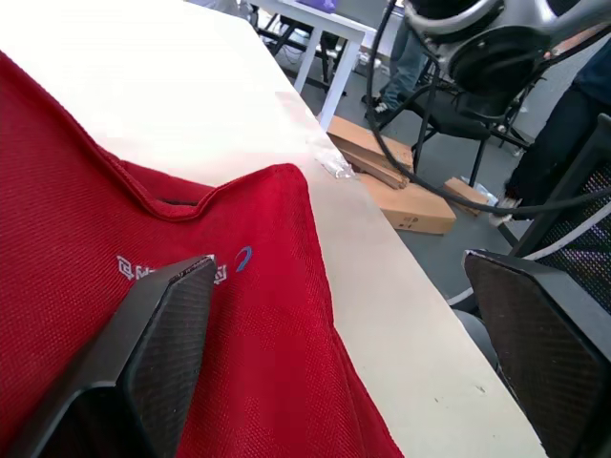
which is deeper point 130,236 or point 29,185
point 130,236
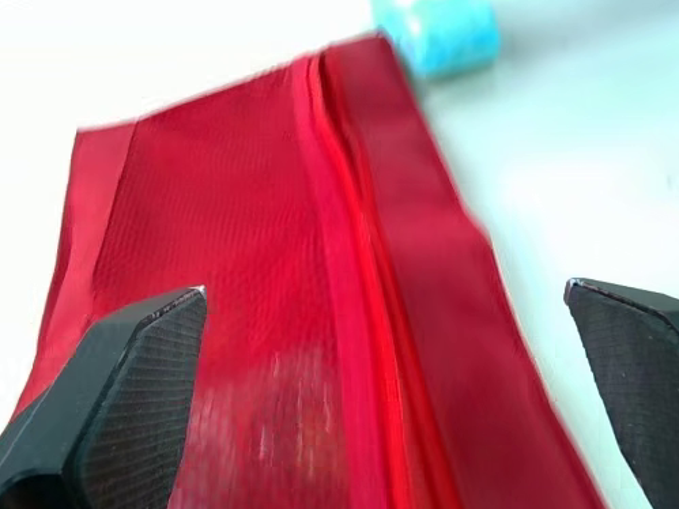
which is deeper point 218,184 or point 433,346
point 218,184
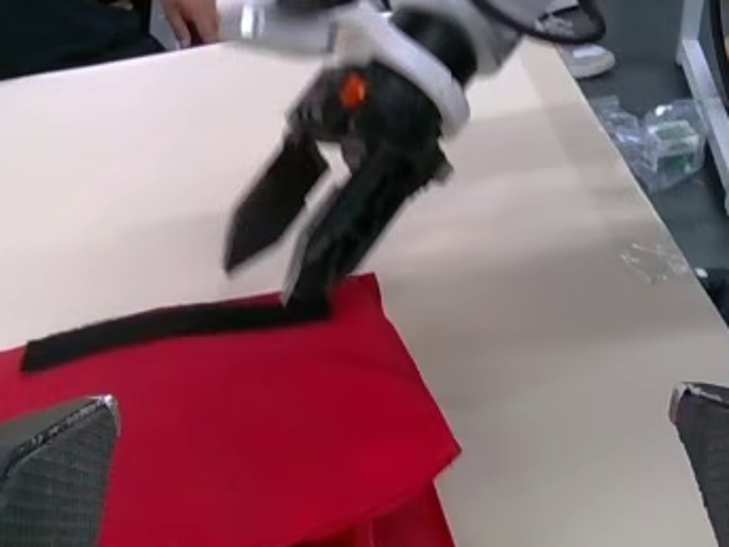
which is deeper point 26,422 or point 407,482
point 407,482
